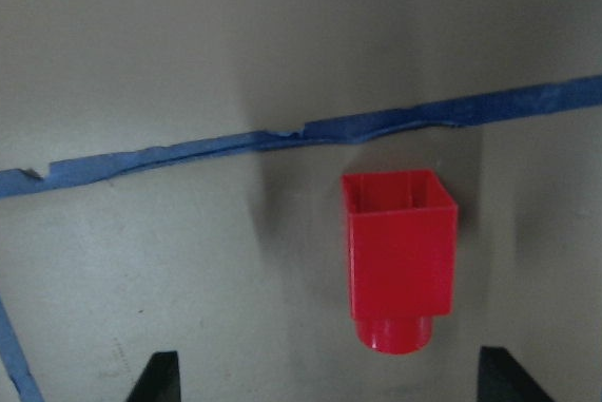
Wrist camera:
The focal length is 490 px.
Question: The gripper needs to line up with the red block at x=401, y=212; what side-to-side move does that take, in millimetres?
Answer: 20 to the right

